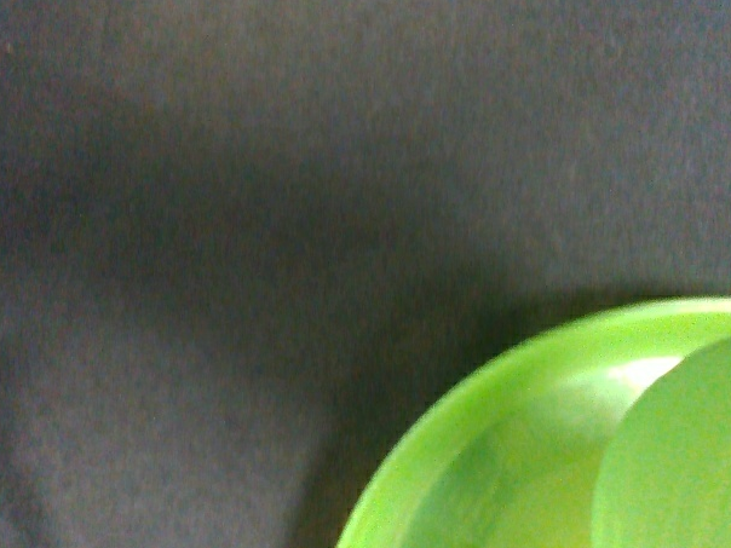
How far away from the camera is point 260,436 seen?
0.191m

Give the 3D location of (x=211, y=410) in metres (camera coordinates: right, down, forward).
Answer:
(-0.040, 0.036, 0.191)

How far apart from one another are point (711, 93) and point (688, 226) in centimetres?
3.4

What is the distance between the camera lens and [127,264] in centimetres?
19.1

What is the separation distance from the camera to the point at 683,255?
189mm

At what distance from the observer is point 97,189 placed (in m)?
0.191

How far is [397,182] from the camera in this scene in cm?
19.0

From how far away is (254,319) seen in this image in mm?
191

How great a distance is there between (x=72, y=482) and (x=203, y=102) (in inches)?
4.10

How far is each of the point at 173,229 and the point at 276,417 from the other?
0.183 ft

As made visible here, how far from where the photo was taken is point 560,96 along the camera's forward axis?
0.622 ft

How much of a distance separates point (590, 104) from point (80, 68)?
131mm

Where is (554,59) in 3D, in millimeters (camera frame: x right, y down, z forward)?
(48, -55, 189)

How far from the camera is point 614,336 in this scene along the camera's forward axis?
6.96 inches

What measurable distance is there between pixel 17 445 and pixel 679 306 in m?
0.167

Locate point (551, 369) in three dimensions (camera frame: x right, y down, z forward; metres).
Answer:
(0.045, 0.023, 0.181)

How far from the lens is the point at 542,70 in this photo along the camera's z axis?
7.46 inches

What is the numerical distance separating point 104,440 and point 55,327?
0.105 feet
